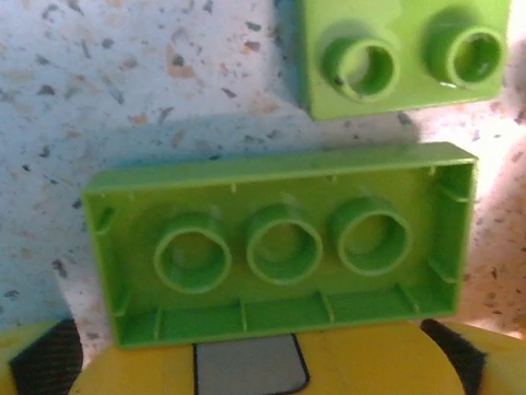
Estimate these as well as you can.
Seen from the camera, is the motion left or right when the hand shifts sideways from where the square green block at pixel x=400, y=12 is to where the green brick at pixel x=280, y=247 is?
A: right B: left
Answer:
B: left
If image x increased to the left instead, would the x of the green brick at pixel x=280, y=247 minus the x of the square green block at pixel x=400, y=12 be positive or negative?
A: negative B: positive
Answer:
B: positive
